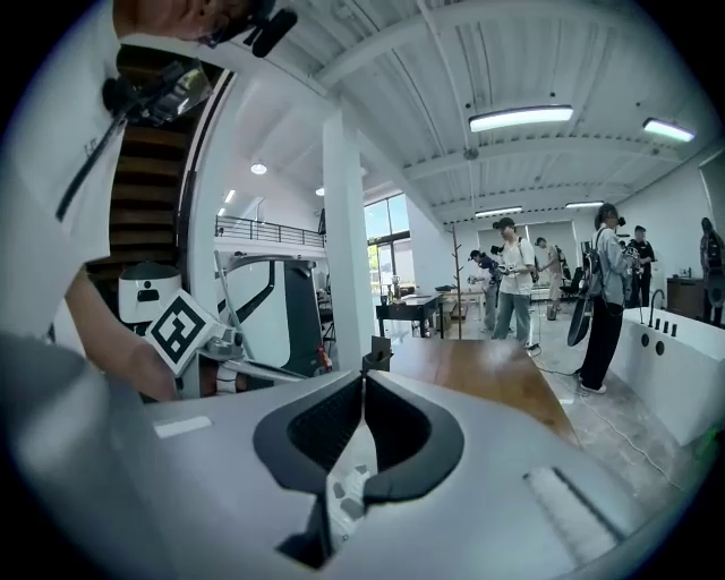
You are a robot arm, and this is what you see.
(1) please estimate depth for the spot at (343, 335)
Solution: 121.5 cm.
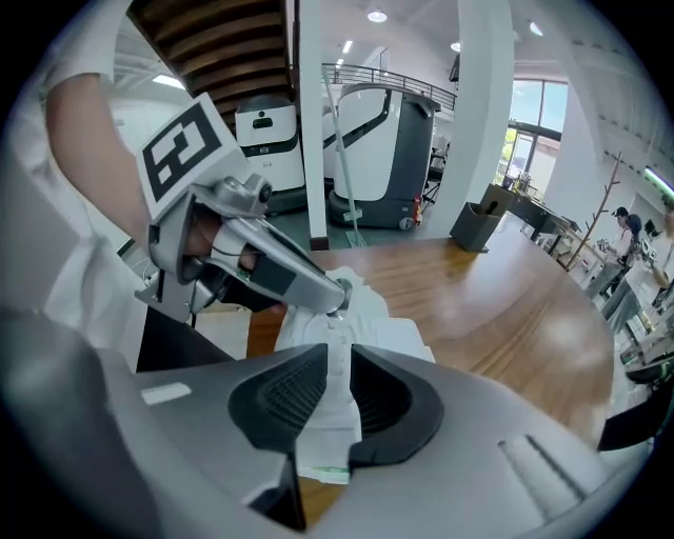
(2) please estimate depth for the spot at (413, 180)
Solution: 100.9 cm.
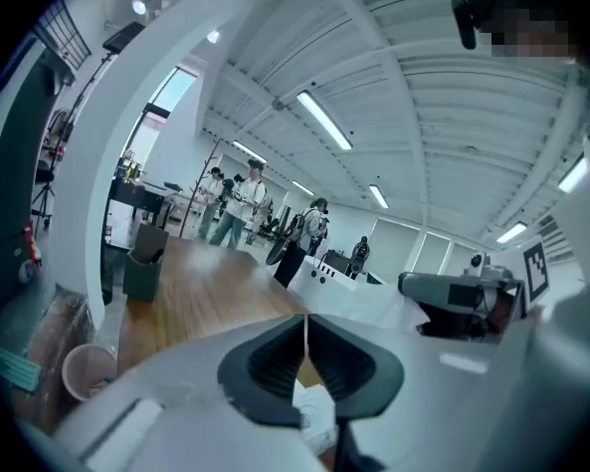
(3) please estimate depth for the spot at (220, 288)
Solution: 47.1 cm.
